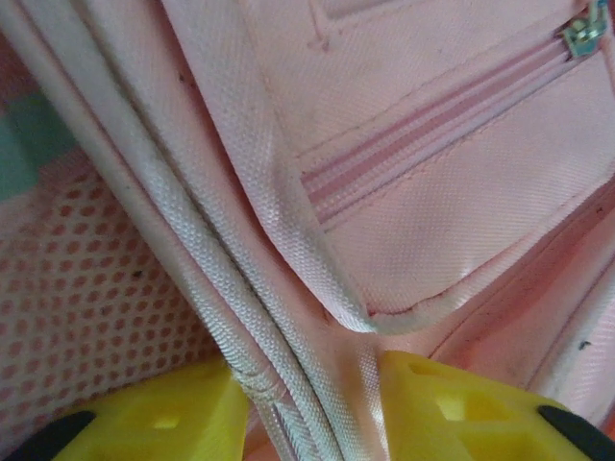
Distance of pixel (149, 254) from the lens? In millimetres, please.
72 millimetres.
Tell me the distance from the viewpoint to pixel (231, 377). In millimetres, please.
That's 76 millimetres.
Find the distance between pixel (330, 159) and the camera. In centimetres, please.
It's 7.8 centimetres away.
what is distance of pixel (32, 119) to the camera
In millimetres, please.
The depth is 62 millimetres.
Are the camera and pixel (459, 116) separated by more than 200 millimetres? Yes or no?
No.
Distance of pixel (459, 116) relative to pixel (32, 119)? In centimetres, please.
9.1 centimetres
